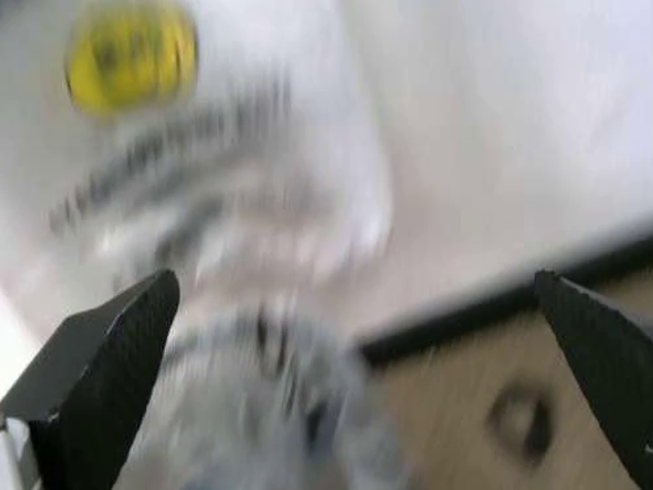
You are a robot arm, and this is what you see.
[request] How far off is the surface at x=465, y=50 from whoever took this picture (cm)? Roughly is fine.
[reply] 36 centimetres
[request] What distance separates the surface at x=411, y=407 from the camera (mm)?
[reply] 498 millimetres
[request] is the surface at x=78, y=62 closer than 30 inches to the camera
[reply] yes
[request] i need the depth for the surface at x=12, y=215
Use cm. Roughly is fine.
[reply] 31 centimetres
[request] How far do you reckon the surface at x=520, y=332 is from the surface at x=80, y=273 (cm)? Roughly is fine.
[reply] 46 centimetres
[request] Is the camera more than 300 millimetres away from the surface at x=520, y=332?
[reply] yes
